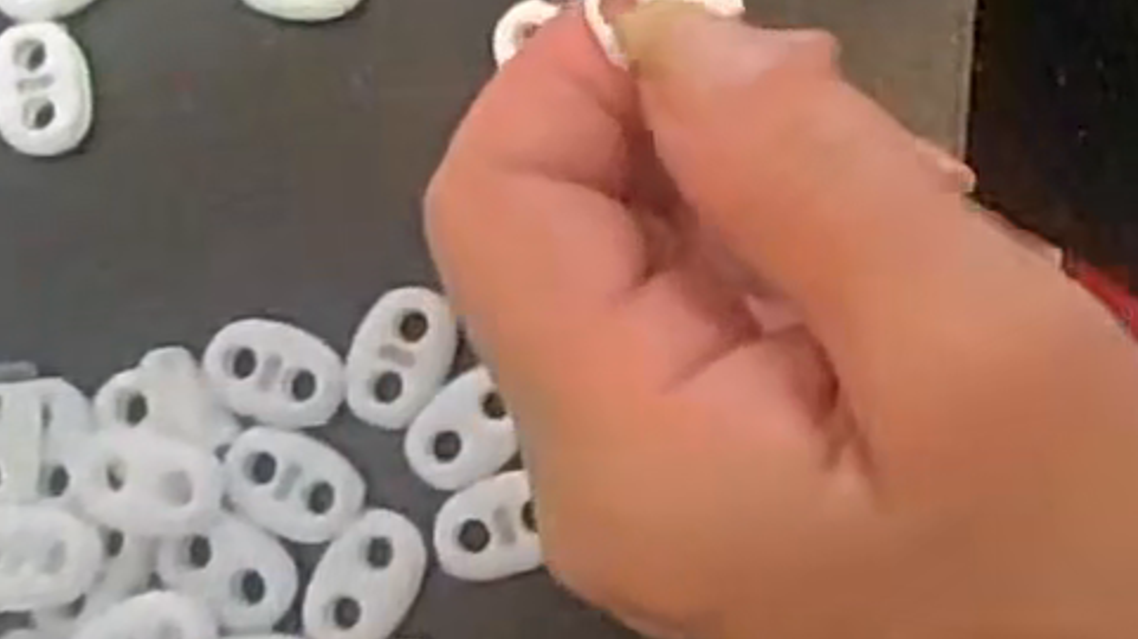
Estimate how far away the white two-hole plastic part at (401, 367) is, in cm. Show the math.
Edges: (402, 287), (402, 429)
Actual size ≈ 2.2 cm
Apparent size = 429 - 287 = 142 px
Focal length ≈ 1540 px
Depth = focal length · actual size / apparent size = 1540 · 2.2 / 142 = 23.9 cm
